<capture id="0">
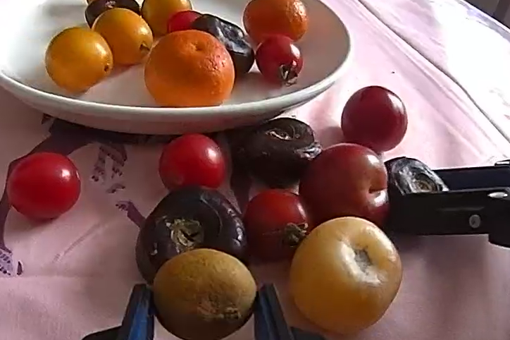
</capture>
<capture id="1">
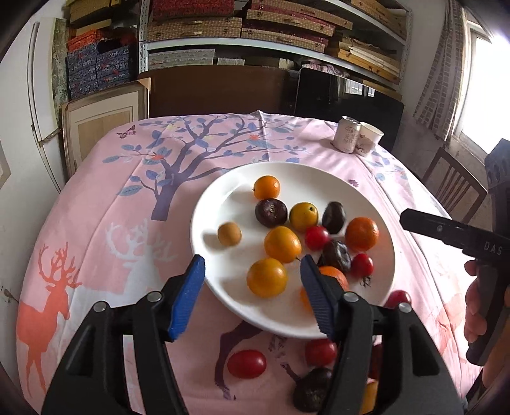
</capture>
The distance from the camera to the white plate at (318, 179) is 30.4 centimetres.
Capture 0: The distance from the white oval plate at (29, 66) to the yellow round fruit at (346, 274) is 22.8 centimetres.
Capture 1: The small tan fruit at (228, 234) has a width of 2.6 centimetres.
